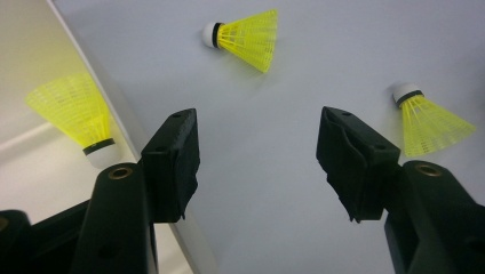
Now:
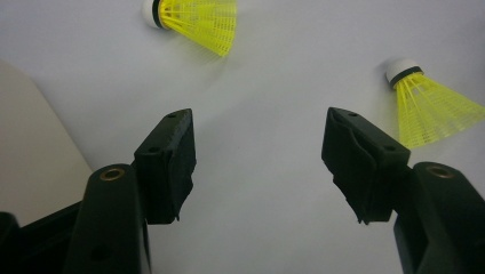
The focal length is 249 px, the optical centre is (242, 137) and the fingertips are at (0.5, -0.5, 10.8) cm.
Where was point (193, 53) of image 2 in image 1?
[239, 69]
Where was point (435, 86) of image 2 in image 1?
[433, 106]
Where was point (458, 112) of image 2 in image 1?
[451, 127]
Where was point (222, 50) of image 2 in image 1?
[263, 67]
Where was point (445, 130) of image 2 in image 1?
[441, 143]
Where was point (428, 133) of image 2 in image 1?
[427, 144]
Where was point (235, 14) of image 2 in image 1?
[274, 40]
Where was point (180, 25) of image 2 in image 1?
[233, 46]
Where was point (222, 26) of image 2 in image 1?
[264, 49]
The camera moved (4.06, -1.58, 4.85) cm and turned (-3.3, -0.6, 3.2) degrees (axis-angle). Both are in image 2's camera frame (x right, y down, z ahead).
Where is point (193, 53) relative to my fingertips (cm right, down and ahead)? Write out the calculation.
Same point in image 1: (239, 69)
Lens distortion: small
With the camera's turn undone = (239, 69) rotated by (3.3, 0.6, -3.2) degrees = (237, 54)
Shift in x = 237 - 193 = 44 px
Pixels from centre = 237 - 242 = -5 px
Depth = (focal length · move right - pixels from centre · move ahead) / shift = (249 · 4.06 - (-5) · 4.85) / 44 = (1010.94 - (-24.25)) / 44 = 1035.19 / 44 = 23.5 cm
Right of the camera = (x - centre x) · depth / focal length = (193 - 242) · 23.5 / 249 = -4.6 cm
Down from the camera = (y - centre y) · depth / focal length = (53 - 137) · 23.5 / 249 = -7.9 cm
Offset = (right, down, depth) - fingertips = (-4.6, -7.9, 23.5) - (0.5, -0.5, 10.8) = (-5.1, -7.4, 12.7) cm
Between the fingers? no
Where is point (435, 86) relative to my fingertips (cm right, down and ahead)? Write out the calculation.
Same point in image 1: (433, 106)
Lens distortion: small
With the camera's turn undone = (433, 106) rotated by (3.3, 0.6, -3.2) degrees = (437, 80)
Shift in y = 80 - 86 = -6 px, too small to triangulate
Depth by eye ≈ 20.9 cm
Right of the camera = (x - centre x) · depth / focal length = (435 - 242) · 20.9 / 249 = 16.2 cm
Down from the camera = (y - centre y) · depth / focal length = (86 - 137) · 20.9 / 249 = -4.3 cm
Offset = (right, down, depth) - fingertips = (16.2, -4.3, 20.9) - (0.5, -0.5, 10.8) = (15.7, -3.8, 10.1) cm
Between the fingers? no
